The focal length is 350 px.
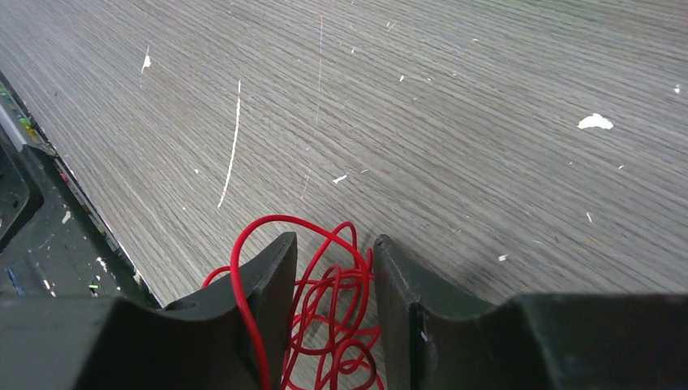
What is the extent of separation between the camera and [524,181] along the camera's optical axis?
0.453 feet

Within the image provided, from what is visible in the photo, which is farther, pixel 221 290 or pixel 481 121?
pixel 481 121

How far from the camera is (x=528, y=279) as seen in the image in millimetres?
129

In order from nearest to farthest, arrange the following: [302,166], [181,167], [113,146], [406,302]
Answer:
[406,302], [302,166], [181,167], [113,146]

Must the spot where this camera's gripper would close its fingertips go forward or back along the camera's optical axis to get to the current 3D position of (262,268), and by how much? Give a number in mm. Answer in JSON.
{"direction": "back", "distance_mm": 47}

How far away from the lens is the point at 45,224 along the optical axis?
0.252 metres

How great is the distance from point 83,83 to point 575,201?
350 mm

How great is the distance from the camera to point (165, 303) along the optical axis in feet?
0.631

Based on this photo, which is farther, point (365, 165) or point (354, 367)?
point (365, 165)

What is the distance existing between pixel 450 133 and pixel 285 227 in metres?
0.090

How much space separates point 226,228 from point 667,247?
0.608 feet

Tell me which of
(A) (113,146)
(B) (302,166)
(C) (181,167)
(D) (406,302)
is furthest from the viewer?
(A) (113,146)

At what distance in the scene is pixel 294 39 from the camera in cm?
20.6

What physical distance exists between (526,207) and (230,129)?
0.161 metres

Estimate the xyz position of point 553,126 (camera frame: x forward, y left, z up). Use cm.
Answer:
(13.9, -8.6, 2.9)

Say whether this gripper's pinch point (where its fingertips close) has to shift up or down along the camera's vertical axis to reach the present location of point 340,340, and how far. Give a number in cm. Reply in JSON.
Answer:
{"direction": "down", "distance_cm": 4.1}

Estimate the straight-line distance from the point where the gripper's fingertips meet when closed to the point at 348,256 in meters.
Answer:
0.014

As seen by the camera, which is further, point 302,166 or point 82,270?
point 82,270

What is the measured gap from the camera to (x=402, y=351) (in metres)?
0.078

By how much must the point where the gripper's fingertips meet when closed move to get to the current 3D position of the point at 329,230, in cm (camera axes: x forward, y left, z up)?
(1.6, 0.2, 0.4)

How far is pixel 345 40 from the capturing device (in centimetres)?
19.1

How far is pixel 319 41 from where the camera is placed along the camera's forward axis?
0.199m

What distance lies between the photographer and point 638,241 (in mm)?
119

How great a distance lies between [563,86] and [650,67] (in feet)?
0.094

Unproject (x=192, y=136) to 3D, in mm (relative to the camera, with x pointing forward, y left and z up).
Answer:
(218, 92, 40)

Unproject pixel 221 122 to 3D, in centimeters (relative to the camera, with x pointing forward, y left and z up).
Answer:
(21.2, 7.1, 4.7)

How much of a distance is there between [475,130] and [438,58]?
42mm
